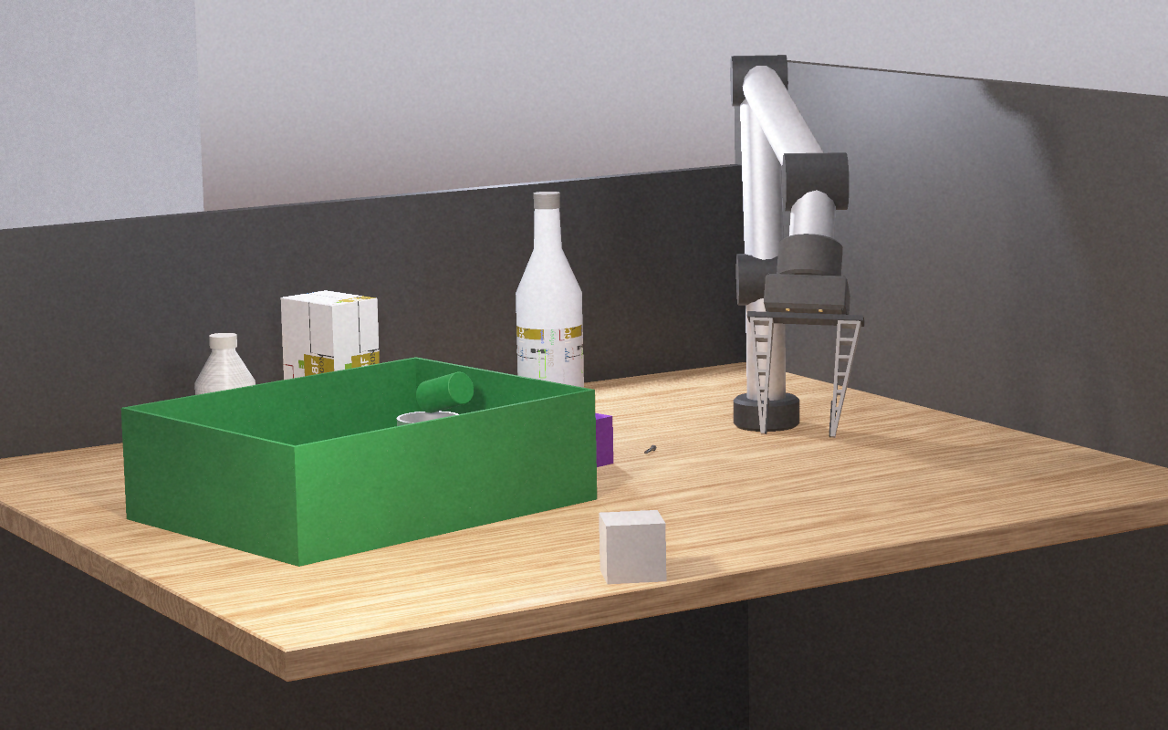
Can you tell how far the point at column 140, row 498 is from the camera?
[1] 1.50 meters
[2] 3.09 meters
[2]
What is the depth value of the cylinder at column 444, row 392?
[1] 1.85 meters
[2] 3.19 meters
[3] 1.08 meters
[2]
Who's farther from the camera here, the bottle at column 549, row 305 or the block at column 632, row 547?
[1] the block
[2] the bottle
[2]
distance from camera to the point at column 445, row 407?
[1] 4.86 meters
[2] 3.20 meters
[2]
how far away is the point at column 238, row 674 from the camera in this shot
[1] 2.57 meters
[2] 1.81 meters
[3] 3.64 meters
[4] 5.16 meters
[3]
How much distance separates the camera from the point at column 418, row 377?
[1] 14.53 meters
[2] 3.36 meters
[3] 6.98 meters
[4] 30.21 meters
[2]
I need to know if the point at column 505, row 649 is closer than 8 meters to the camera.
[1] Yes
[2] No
[1]
